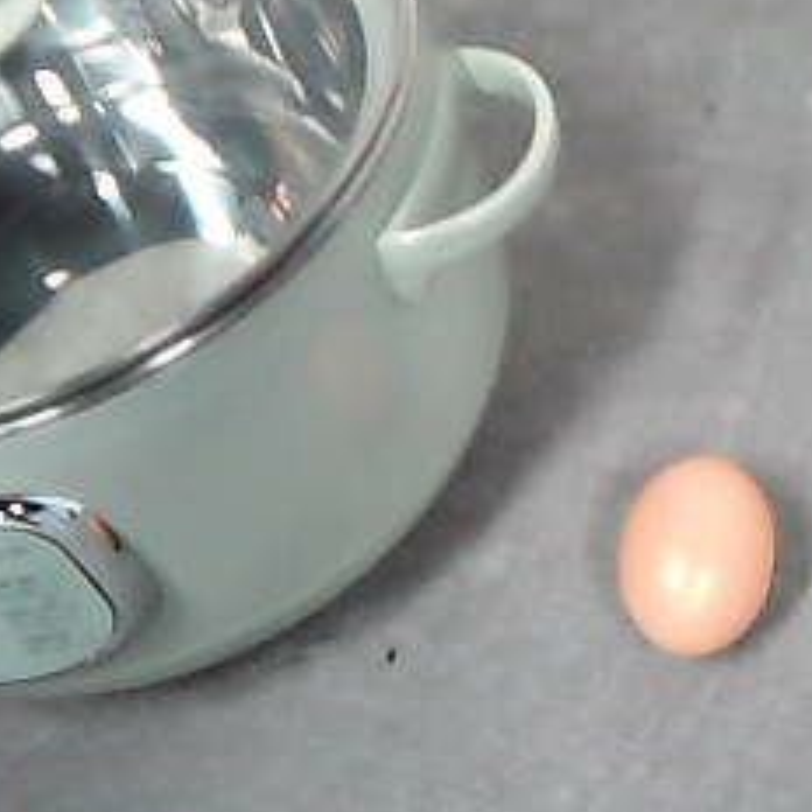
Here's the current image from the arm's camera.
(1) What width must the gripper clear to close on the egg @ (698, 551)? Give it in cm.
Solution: 4.4
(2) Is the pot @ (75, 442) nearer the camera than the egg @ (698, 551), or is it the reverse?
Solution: pot
